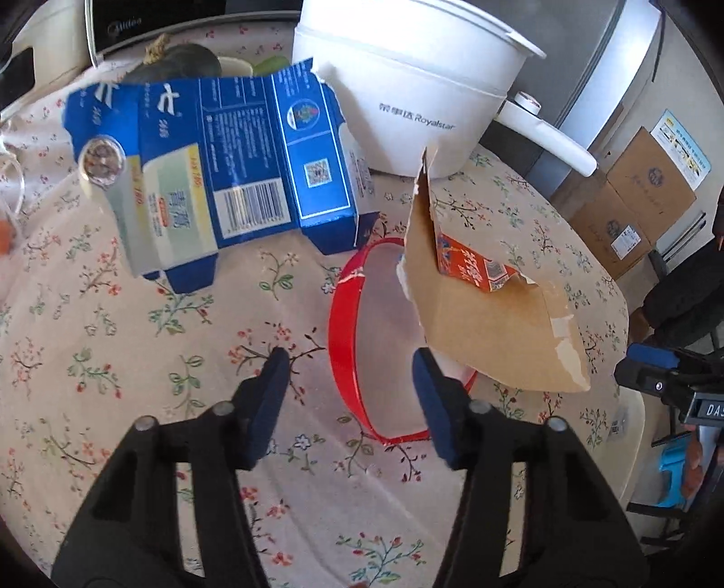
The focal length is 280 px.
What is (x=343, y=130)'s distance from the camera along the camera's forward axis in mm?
159

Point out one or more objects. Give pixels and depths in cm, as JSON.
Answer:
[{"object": "flattened blue carton", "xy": [217, 172], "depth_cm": 14.6}]

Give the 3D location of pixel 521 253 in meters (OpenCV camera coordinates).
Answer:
(0.171, -0.031, 0.240)

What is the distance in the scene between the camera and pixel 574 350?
14.8cm

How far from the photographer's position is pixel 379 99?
17.2cm

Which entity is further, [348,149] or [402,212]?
[402,212]

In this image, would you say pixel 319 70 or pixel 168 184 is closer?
pixel 168 184

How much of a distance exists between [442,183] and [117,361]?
1.050ft

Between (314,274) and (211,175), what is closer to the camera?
(211,175)

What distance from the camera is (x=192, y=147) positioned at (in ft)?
0.439

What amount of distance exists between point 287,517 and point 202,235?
0.535 feet

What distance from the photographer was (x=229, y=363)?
141 millimetres

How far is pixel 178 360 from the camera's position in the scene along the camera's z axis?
5.26 inches

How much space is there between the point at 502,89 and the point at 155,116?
0.261 m

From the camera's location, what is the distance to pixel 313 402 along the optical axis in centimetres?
14.1

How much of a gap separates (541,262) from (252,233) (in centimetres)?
27.4

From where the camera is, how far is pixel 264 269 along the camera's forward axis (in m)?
0.174

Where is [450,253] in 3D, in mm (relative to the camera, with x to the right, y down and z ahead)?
(76, -24, 201)
